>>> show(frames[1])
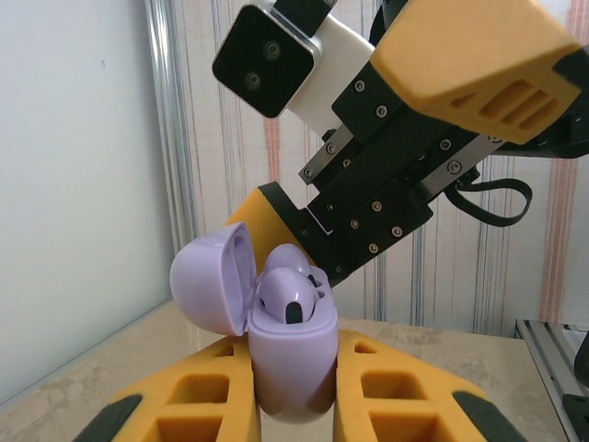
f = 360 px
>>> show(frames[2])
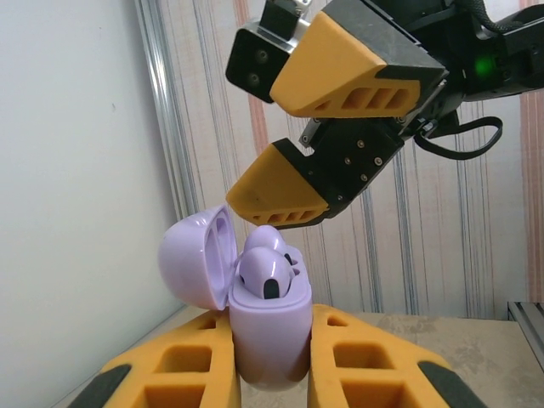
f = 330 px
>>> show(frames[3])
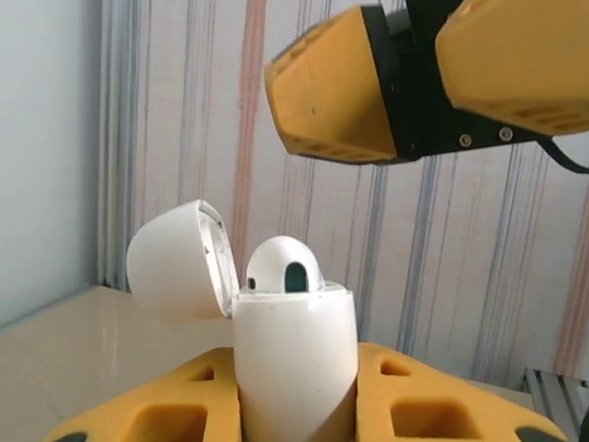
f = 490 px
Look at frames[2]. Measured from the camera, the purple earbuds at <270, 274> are 75 mm away.
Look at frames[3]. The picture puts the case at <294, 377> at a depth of 72 mm.
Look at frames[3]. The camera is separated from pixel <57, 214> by 871 mm.
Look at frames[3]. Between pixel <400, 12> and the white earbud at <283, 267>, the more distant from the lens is pixel <400, 12>.
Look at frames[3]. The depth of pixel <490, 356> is 749 mm.
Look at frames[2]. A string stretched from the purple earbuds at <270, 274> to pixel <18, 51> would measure 769 mm.
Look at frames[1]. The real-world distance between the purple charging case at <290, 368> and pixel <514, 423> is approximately 501 mm.
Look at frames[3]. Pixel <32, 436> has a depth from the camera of 510 mm.
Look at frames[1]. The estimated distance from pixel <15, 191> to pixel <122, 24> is 431 mm.
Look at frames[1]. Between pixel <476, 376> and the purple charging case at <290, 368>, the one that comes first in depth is the purple charging case at <290, 368>.
